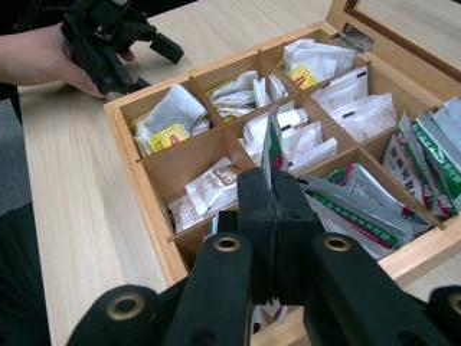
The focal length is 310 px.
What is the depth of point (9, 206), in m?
1.132
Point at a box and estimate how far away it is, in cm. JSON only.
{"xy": [421, 81], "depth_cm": 24.3}
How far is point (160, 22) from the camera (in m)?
0.496
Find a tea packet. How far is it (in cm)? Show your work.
Position in the image: (212, 189)
Opposite edges: (194, 204), (238, 171)
Apparent span = √((238 − 194)² + (204 − 171)²) = 55 px
Actual span ≈ 4.2 cm
Distance = focal length × actual span / apparent span = 310 × 4.2 / 55 = 23.7 cm
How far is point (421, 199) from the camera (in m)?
0.186
